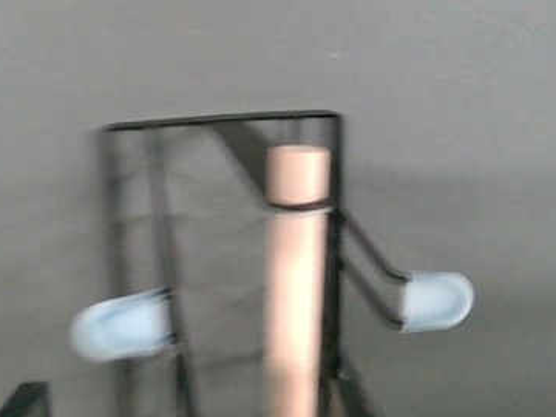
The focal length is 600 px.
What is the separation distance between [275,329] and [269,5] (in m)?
0.186

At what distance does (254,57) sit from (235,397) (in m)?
0.206

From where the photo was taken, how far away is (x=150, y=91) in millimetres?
318

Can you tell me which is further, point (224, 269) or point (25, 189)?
point (224, 269)

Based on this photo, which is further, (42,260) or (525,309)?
(525,309)

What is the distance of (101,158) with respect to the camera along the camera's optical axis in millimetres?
321

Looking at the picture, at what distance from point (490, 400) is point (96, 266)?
27.4 centimetres

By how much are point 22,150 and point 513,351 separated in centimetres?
33.2

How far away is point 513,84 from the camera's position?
36.1cm

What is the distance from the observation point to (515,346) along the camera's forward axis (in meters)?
0.406

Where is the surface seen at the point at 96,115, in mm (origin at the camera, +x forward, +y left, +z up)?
(315, 98, 50)

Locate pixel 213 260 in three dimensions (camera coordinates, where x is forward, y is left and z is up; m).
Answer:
(0.348, 0.038, -0.030)

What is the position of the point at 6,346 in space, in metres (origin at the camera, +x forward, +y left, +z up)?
(0.333, 0.156, -0.080)

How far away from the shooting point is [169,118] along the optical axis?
0.324 meters

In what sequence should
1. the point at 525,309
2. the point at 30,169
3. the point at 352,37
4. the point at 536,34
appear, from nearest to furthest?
the point at 30,169 < the point at 352,37 < the point at 536,34 < the point at 525,309

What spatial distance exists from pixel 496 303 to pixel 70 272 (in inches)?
10.47

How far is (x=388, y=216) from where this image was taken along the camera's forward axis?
0.365 metres

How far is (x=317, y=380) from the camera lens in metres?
0.370

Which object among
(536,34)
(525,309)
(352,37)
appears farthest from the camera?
(525,309)

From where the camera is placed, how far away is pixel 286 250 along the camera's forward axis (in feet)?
0.679

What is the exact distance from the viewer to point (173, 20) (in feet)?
1.025

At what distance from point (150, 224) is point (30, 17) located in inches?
4.99

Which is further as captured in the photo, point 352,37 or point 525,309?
point 525,309
